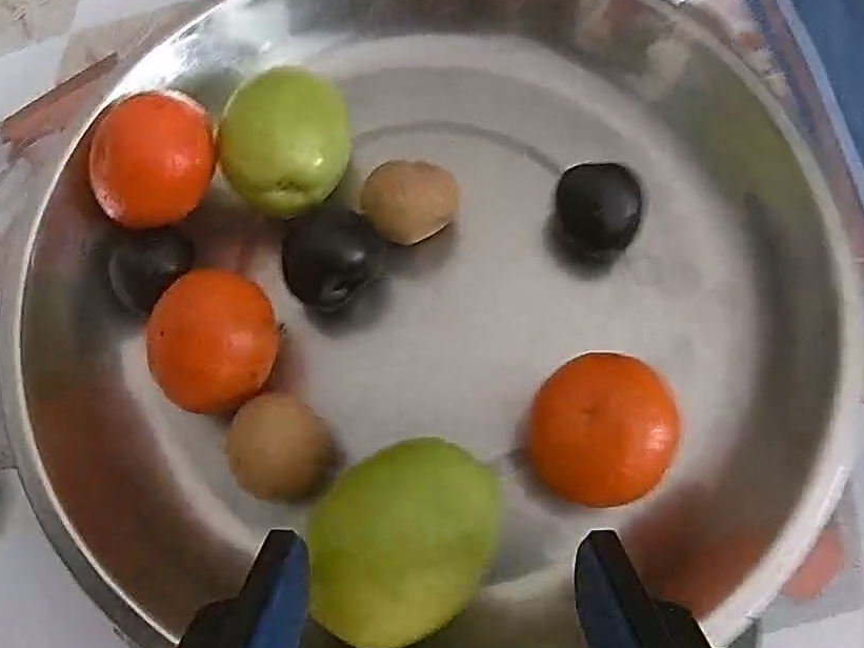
Tell me how far into the scene the orange sits, measured from the camera.
=> About 13.5 centimeters.
How wide does the hand have to open to take the orange?
=> About 3.6 centimeters.
